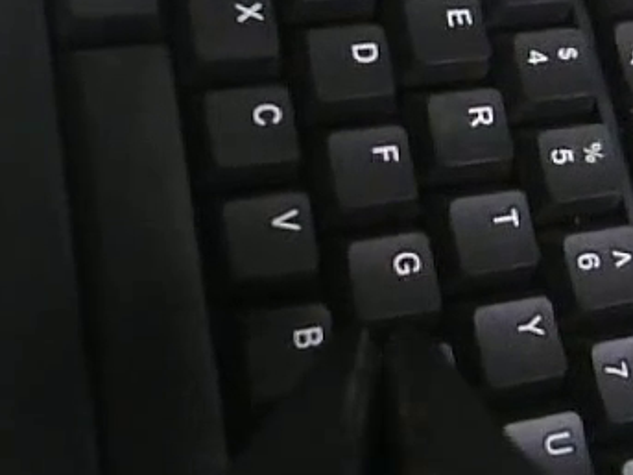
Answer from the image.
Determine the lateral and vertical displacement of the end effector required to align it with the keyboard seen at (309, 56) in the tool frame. 0.011 m left, 0.039 m up
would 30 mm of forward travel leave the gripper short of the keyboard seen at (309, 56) Yes
